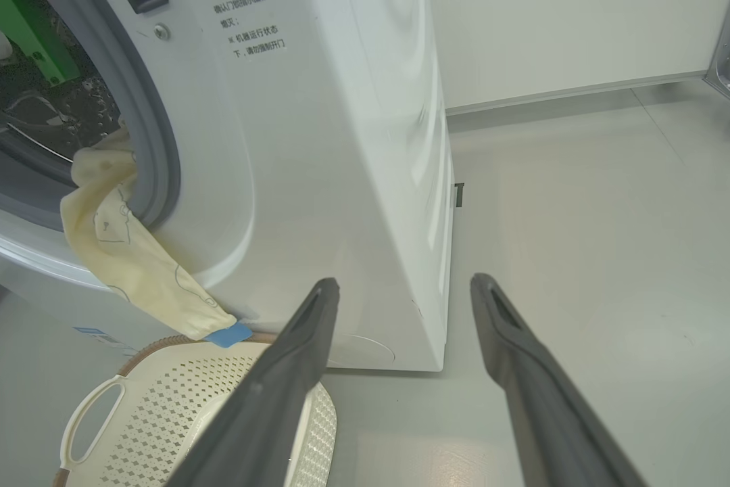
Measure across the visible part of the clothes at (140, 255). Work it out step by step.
Actual size ≈ 23.3 cm
Opposite edges: (78, 151), (190, 338)
Apparent size = √((190 − 78)² + (338 − 151)²) = 218 px
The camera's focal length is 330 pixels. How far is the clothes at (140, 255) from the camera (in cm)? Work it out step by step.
Distance = focal length × actual size ÷ apparent size = 330 × 23.3 ÷ 218 = 35.3 cm
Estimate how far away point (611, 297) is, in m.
0.493
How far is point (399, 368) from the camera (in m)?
0.451
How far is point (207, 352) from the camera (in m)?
0.454
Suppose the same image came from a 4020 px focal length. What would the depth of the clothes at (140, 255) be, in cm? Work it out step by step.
Distance = focal length × actual size ÷ apparent size = 4020 × 23.3 ÷ 218 = 429.7 cm
